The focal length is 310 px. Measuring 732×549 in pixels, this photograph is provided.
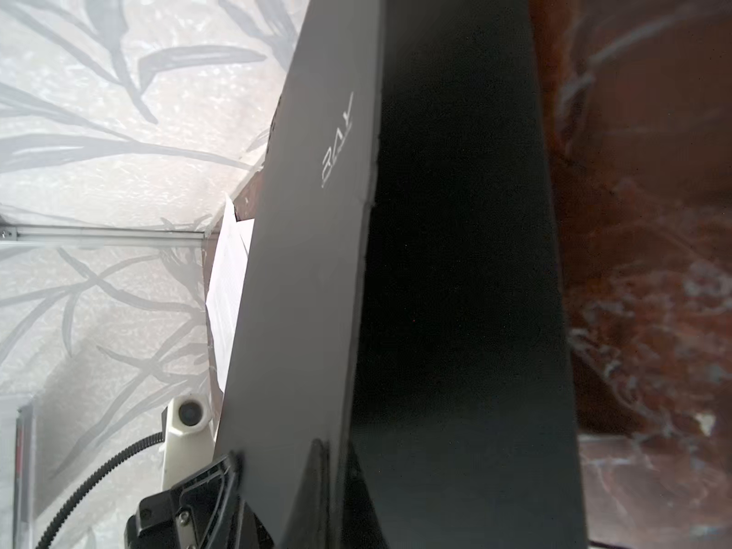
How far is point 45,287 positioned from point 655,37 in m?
0.906

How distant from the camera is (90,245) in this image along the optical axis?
629mm

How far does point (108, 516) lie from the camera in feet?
1.969

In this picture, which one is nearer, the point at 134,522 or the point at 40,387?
the point at 134,522

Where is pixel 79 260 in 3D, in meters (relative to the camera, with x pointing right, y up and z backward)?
(-0.642, 0.030, -0.615)

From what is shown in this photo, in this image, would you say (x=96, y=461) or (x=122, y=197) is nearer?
(x=122, y=197)

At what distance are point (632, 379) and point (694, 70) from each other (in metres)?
0.098

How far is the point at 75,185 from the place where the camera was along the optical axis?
1.482 ft

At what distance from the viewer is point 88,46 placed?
0.795 ft

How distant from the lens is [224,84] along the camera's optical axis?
31.0 cm

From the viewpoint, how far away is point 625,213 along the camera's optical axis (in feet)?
0.421

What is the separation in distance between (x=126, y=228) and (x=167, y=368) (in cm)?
32.9

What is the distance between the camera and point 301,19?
25.5 cm

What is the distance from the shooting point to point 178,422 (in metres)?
0.254

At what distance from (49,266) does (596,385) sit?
892mm

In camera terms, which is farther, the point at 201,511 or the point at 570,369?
the point at 201,511

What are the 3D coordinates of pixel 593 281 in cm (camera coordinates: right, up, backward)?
(8.9, -0.2, -13.6)
